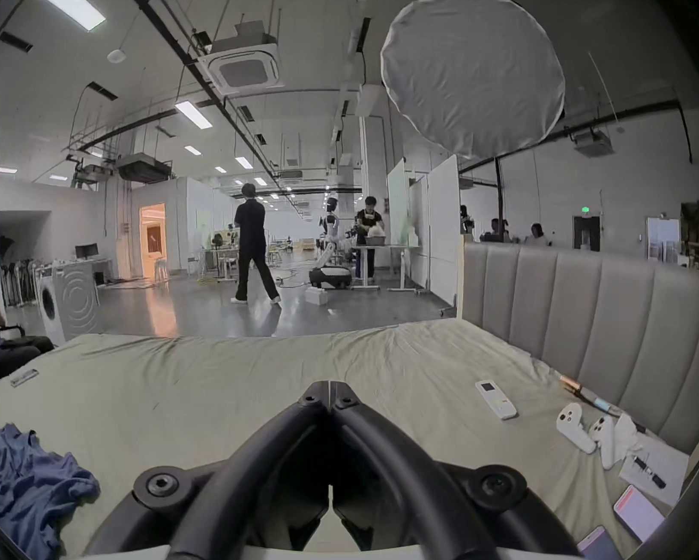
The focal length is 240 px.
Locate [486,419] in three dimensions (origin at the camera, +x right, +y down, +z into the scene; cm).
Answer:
(30.4, 30.0, 42.2)

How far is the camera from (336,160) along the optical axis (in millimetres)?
6982

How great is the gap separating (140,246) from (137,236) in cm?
32.5

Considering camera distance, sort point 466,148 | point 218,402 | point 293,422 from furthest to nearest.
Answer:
point 466,148 → point 218,402 → point 293,422

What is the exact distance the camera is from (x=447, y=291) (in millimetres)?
2863

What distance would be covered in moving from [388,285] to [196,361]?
3842 mm

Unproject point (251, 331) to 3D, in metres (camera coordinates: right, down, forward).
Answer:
(-0.972, 0.522, 2.269)

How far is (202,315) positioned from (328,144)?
6.550m

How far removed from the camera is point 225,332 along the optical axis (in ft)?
7.311

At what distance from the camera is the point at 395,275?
5.158 meters

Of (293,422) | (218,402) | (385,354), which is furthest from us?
(385,354)

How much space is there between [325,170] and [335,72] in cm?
329.3

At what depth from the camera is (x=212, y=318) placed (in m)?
2.698

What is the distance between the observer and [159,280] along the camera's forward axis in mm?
4967

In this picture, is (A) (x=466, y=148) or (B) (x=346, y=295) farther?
(B) (x=346, y=295)

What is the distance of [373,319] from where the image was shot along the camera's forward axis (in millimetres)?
2609

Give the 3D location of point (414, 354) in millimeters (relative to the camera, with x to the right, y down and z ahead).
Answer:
(216, 243, 761)

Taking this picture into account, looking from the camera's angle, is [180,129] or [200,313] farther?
[180,129]

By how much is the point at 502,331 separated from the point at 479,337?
3.59 inches

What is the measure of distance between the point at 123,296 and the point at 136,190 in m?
3.865

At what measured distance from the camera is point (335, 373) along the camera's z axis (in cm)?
66.5

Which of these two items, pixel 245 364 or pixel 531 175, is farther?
pixel 531 175

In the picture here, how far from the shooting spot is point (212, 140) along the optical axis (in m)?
5.733
